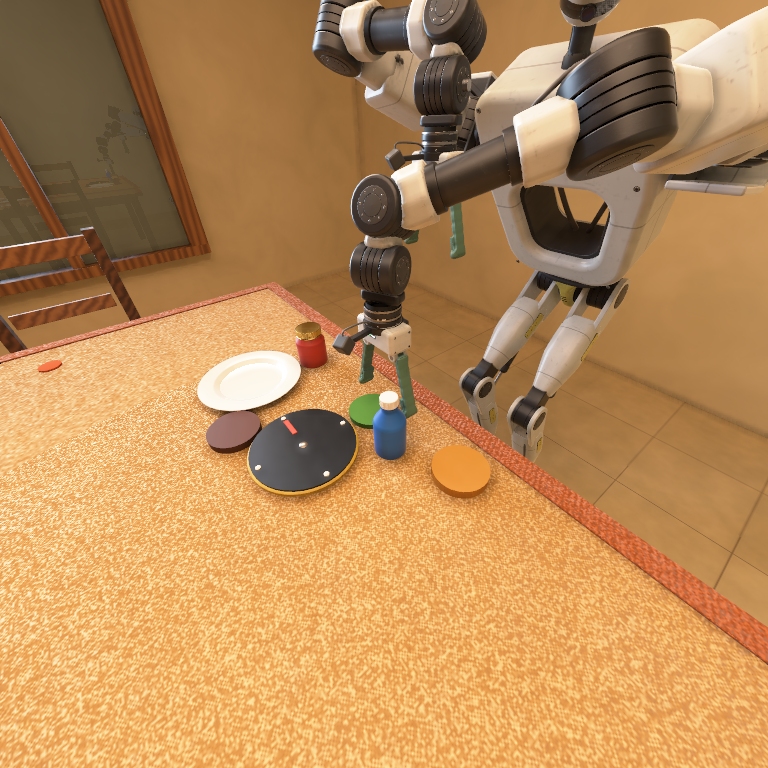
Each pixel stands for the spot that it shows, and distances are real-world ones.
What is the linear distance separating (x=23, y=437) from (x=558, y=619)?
102.1 centimetres

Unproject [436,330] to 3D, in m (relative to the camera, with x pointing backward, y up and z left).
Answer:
(-2.544, 0.402, -0.395)

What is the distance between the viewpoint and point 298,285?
10.931 feet

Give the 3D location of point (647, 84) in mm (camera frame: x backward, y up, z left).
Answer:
(-321, 284, -250)

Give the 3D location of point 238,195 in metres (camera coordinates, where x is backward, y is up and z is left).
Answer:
(-2.689, 1.498, 1.156)

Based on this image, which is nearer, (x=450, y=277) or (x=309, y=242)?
(x=450, y=277)

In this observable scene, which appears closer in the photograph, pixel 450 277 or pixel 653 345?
pixel 653 345

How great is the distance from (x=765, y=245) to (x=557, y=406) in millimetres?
1035

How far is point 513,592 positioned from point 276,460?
42.3cm

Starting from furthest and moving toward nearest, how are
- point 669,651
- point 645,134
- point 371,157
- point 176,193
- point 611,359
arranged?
1. point 371,157
2. point 176,193
3. point 611,359
4. point 669,651
5. point 645,134

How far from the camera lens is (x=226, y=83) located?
2331 millimetres

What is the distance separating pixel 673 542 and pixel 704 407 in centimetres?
93.3

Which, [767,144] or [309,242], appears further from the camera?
[309,242]

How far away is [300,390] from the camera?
79.4 cm

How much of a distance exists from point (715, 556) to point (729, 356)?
972 millimetres

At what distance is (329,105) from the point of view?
2.779 meters

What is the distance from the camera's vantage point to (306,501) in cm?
56.2

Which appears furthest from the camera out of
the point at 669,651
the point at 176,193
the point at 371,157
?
the point at 371,157

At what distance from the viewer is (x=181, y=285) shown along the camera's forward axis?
108.07 inches

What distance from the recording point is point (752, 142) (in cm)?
43.1

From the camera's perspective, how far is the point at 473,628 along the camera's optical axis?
0.415 m

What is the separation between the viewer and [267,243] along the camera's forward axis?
9.833ft

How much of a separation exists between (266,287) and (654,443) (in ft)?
6.201
